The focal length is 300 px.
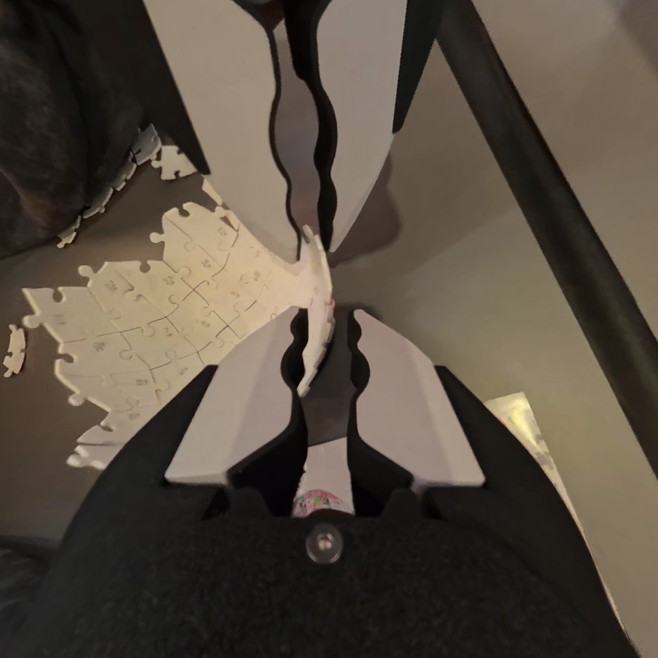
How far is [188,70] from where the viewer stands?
0.077 m

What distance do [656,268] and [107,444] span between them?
24.8cm

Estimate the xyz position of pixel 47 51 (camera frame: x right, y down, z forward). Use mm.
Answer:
(-158, -156, 173)

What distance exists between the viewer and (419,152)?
0.177 metres

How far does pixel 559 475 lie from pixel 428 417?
0.351 ft

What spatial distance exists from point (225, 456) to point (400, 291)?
0.131 meters

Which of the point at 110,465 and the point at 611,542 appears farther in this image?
the point at 611,542

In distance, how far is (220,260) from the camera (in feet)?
0.578

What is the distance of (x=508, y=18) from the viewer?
6.76 inches

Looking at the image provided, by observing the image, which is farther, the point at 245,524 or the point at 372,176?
the point at 372,176

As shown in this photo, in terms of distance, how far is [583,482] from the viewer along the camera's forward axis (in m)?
0.130

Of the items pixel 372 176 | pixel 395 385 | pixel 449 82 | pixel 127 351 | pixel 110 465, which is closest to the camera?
pixel 110 465

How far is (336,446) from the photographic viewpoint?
16.5cm

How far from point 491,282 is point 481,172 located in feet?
0.204

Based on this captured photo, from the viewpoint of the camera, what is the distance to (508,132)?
16.3 cm

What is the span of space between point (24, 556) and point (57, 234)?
0.844 feet

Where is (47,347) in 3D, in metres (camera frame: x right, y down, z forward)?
(-0.244, 0.017, 0.259)

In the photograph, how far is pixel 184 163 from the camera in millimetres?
234

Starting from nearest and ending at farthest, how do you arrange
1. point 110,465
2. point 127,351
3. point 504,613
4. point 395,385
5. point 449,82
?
point 504,613 < point 110,465 < point 395,385 < point 127,351 < point 449,82

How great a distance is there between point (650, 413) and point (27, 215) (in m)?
0.430

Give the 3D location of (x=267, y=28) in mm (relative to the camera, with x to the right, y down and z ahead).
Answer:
(-15, -75, 77)

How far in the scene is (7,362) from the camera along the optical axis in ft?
0.881

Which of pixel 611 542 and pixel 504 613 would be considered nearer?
pixel 504 613
